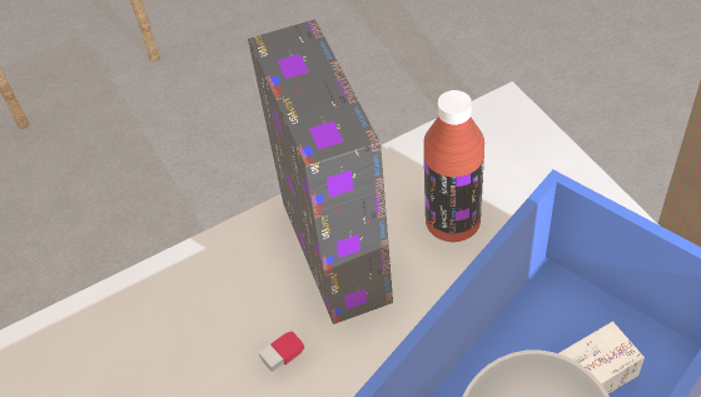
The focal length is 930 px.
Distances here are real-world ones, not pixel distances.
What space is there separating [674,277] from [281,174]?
1.238ft

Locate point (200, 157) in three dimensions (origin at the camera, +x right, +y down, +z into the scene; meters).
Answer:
(-0.365, -0.101, 2.295)

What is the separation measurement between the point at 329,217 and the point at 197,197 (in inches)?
58.66

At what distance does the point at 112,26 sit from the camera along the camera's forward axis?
262.7cm

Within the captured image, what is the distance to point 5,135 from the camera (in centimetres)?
239.1

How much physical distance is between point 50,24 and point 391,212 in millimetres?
1964

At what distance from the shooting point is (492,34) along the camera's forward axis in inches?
98.17

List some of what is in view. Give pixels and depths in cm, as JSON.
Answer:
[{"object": "bottle", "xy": [453, 169], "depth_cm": 85.3}, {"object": "plug", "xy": [282, 351], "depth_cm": 85.9}, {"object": "box", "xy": [326, 168], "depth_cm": 72.0}]

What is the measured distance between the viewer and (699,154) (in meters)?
1.42

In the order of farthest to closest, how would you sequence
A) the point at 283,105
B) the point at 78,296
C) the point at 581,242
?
the point at 78,296 > the point at 581,242 > the point at 283,105

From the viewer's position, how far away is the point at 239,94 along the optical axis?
2421 millimetres

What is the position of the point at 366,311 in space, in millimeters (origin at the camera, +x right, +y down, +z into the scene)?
(15, 108, 894)

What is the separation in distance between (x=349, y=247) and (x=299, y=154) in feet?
0.40

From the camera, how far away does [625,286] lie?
860 millimetres

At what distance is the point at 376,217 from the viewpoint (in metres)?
0.79

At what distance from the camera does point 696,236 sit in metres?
1.52

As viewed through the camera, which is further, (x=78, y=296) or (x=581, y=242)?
(x=78, y=296)
